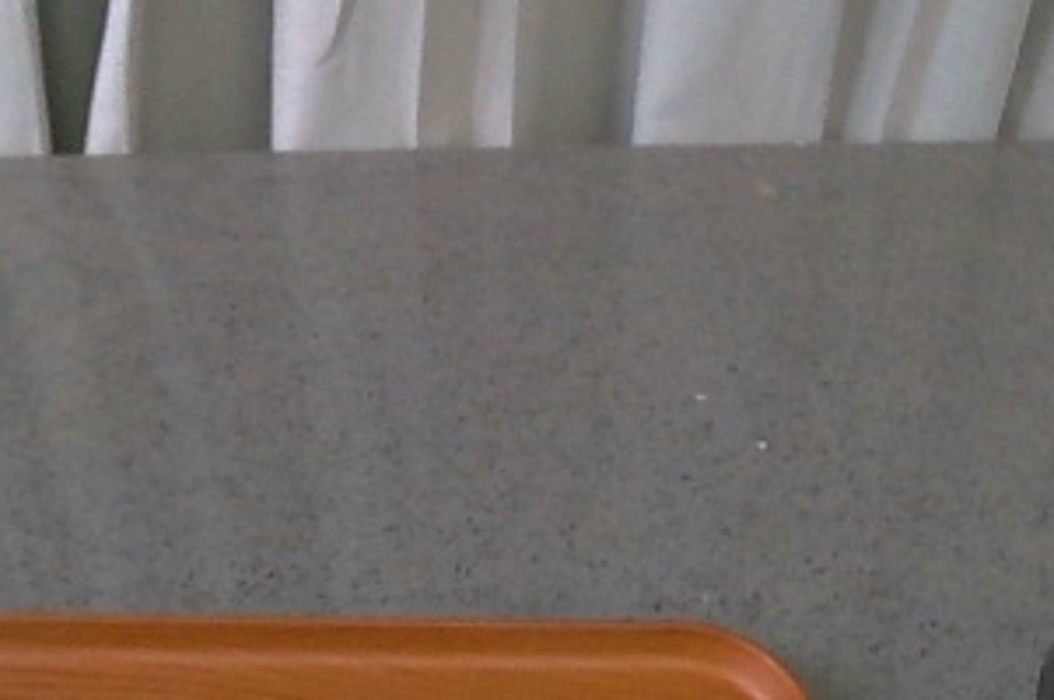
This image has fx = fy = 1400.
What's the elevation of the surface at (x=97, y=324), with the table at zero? 0.0 centimetres.
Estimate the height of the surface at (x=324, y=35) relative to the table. 7.2 centimetres.
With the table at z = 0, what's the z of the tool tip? 24.3 centimetres.
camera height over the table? 31.7 centimetres.
